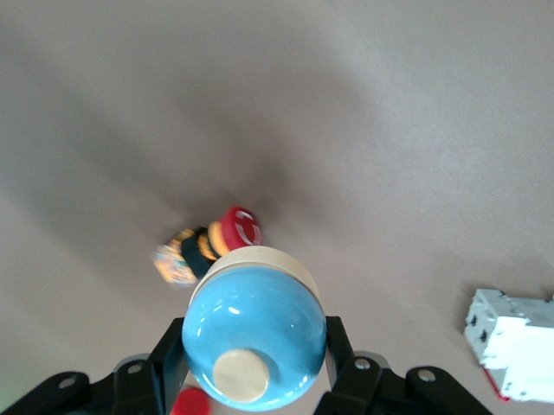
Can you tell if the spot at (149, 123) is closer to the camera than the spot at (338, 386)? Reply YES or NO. NO
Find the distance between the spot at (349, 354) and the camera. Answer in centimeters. approximately 12 cm
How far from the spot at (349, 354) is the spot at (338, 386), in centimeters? approximately 2 cm
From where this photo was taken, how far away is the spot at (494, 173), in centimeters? approximately 22 cm
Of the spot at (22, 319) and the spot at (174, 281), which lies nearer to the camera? the spot at (174, 281)
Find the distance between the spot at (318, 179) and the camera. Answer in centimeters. approximately 24 cm
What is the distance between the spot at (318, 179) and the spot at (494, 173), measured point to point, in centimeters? approximately 12 cm
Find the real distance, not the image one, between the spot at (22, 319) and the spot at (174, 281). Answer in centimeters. approximately 20 cm
